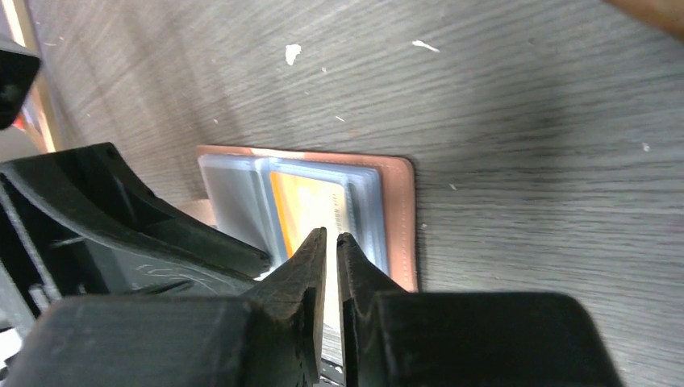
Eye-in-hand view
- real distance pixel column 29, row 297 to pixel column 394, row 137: 17cm.
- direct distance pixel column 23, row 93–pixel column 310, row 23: 15cm.
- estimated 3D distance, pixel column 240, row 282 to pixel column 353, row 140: 9cm.
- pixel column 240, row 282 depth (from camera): 17cm.
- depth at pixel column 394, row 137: 14cm.
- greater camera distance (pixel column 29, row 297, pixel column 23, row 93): Pixel column 23, row 93.
